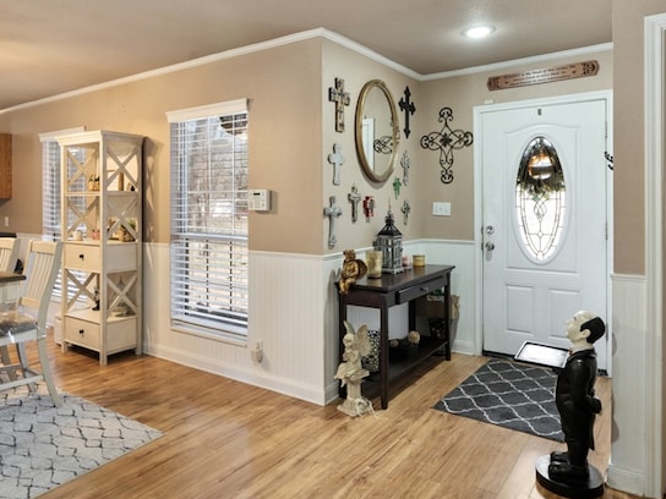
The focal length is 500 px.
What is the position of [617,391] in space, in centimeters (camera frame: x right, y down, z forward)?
(126, 63, 223)

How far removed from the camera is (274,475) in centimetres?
237

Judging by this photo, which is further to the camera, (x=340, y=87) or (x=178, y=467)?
(x=340, y=87)

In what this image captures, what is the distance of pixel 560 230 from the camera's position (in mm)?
3855

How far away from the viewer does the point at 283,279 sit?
3.38m

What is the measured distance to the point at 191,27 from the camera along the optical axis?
3.11m

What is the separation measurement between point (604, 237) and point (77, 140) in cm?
416

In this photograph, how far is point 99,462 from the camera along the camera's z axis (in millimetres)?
2461

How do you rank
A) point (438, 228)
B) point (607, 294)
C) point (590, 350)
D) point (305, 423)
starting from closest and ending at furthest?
point (590, 350) < point (305, 423) < point (607, 294) < point (438, 228)

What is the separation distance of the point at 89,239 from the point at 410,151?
2.85 m

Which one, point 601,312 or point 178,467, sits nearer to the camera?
point 178,467

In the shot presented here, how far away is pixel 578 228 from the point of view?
3.77 meters

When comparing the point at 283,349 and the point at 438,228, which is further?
the point at 438,228

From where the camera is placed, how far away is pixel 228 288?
3.77m

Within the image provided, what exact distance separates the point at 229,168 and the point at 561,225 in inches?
100

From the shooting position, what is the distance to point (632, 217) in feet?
7.14

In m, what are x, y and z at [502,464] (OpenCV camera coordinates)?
(0.83, 1.05, 2.47)

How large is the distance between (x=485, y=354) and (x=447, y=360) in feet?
1.22

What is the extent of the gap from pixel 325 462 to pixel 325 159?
1759mm

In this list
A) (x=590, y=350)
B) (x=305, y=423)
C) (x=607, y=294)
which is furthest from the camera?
(x=607, y=294)

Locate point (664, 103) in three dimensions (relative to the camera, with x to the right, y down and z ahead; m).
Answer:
(1.39, -0.61, 2.11)

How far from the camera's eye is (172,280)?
4080mm

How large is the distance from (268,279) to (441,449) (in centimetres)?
155
